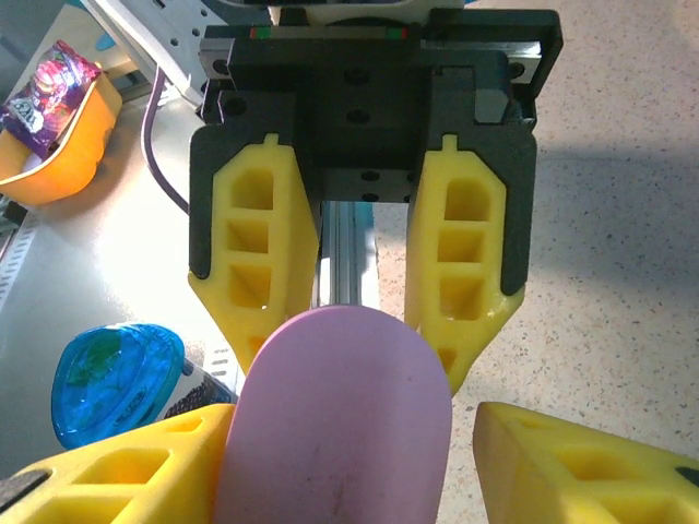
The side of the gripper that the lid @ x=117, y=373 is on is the left.
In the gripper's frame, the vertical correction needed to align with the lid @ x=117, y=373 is 13 centimeters down.
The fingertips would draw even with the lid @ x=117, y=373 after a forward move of 16 centimeters.
